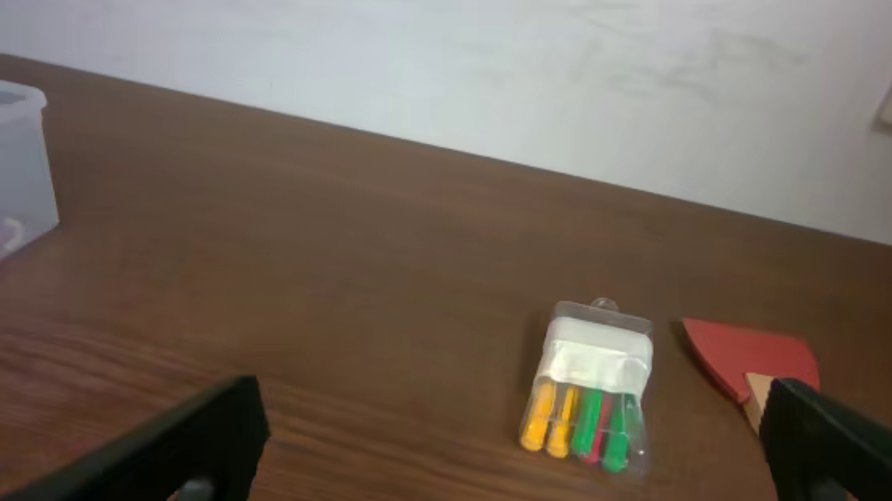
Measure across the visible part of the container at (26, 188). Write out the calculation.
Physical span ~ 10.6 cm
Edge pixels: (28, 87), (28, 242)
Span in the image = 242 - 87 = 155 px
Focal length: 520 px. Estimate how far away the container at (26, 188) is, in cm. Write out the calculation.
Depth = focal length * physical span / span in the image = 520 * 10.6 / 155 = 35.6 cm
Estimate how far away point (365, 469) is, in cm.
26.0
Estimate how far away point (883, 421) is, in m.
0.358
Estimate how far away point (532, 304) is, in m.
0.401
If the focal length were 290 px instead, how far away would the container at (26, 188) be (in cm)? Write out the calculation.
Depth = focal length * physical span / span in the image = 290 * 10.6 / 155 = 19.8 cm
